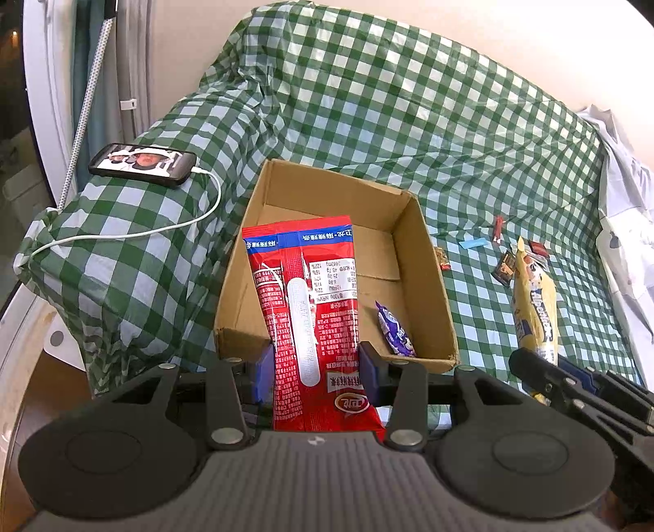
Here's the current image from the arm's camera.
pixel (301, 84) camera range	0.635 m
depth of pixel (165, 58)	0.732 m
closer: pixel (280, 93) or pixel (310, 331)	pixel (310, 331)
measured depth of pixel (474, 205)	0.725 m
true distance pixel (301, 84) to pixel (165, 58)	0.546 m
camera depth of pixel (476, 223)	0.715 m
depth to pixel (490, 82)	0.591 m
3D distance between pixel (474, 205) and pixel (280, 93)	0.579 m
